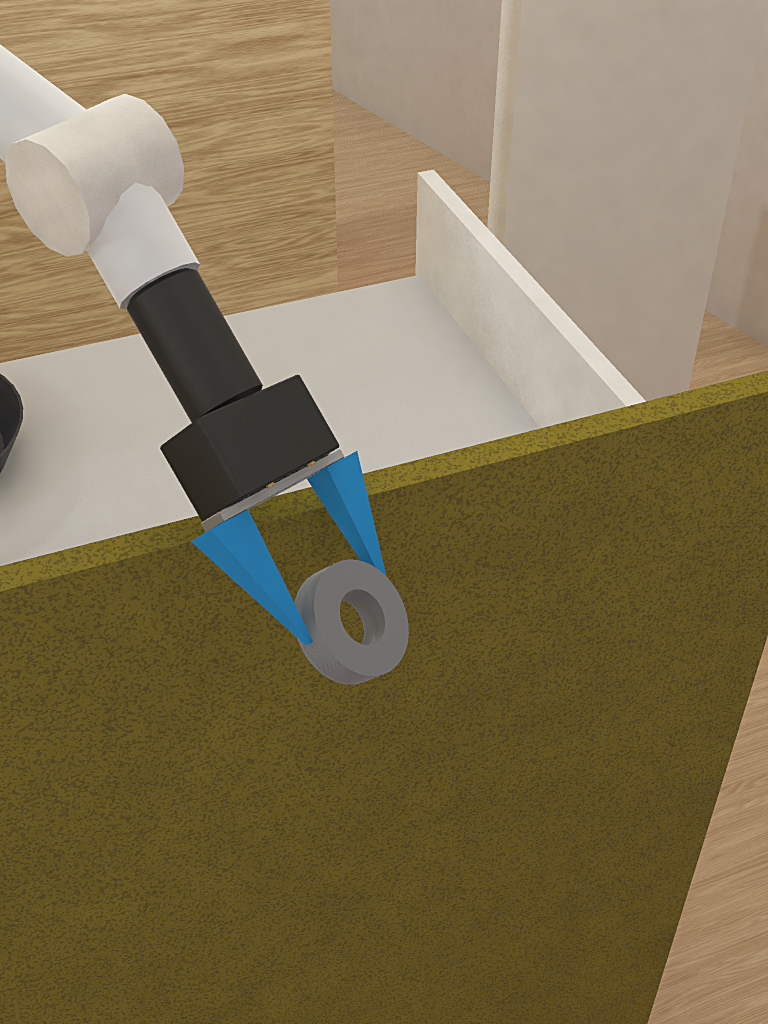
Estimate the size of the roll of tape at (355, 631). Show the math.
Real size ≈ 6.5 cm
Opposite edges: (324, 569), (377, 676)
Size in pixels = √((377 - 324)² + (676 - 569)²) = 119 px
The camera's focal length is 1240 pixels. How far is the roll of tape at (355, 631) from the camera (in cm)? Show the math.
Distance = focal length × real size / size in pixels = 1240 × 6.5 / 119 = 67.7 cm
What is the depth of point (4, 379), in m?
1.264
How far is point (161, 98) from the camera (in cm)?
161.4
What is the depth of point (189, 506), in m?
1.187
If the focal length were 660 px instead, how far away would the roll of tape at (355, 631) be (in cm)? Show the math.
Distance = focal length × real size / size in pixels = 660 × 6.5 / 119 = 36.1 cm
